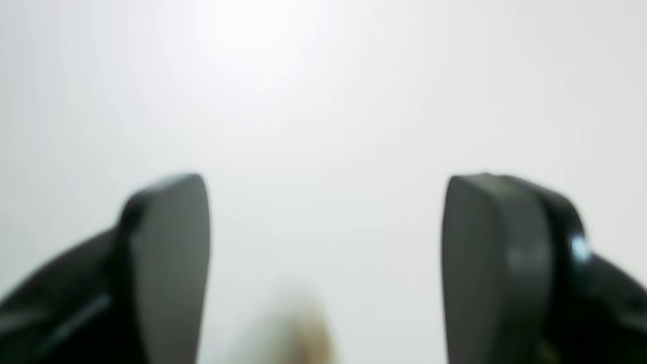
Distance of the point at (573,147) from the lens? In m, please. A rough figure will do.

The depth is 0.19 m.

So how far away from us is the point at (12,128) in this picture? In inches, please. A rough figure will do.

Depth: 6 in.

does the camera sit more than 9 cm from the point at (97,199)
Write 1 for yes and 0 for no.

1

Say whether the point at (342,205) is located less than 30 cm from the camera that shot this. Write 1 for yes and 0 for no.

1

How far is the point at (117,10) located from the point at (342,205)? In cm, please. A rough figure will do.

About 8 cm apart.

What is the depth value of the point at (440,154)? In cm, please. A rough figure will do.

Approximately 18 cm.

